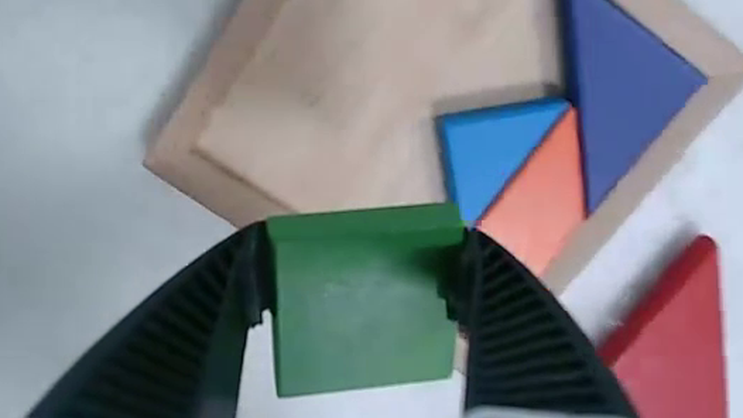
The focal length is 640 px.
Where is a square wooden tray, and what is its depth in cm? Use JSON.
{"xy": [338, 68], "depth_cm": 17.5}
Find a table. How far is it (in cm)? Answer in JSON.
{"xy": [14, 26], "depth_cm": 17.5}
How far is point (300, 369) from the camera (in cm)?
13.2
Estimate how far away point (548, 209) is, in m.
0.178
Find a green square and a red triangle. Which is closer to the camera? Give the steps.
Green square: at (363, 309), depth: about 12.8 cm
Red triangle: at (677, 350), depth: about 19.1 cm
Comparison: 12.8 < 19.1
Closer to the camera: green square
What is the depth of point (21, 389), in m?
0.208
